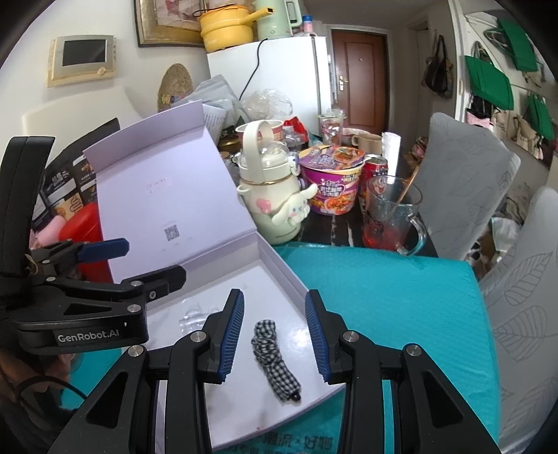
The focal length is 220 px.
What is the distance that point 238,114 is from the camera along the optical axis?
0.47m

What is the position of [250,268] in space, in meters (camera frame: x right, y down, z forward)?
(-0.035, 0.044, 0.317)

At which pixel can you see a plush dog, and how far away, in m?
(294,209), 0.300 m

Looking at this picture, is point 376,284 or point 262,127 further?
point 262,127

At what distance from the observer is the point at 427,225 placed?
0.56 m

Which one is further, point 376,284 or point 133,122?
point 133,122

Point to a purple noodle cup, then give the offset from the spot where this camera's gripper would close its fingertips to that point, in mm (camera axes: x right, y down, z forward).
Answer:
[331, 185], offset (100, -129, 231)

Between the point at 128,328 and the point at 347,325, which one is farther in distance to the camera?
the point at 347,325

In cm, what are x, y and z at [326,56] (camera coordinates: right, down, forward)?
(20.7, -71.1, 60.1)

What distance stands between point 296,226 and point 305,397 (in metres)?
0.25

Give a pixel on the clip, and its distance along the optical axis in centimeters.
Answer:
(195, 314), 26.3 centimeters

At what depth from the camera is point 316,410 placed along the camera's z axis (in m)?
0.16

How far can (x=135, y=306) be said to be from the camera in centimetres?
8.3

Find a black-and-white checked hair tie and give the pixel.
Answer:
[274,360]

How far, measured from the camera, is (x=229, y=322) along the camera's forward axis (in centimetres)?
9.2

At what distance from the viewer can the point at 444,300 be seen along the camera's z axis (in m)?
0.21

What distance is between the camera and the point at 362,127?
316.2 cm

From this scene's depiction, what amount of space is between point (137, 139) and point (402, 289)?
1.519ft

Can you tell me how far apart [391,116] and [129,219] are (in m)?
3.80

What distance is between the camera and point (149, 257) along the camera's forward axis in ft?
0.83

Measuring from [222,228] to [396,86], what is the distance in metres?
3.62

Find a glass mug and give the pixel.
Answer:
(391, 217)
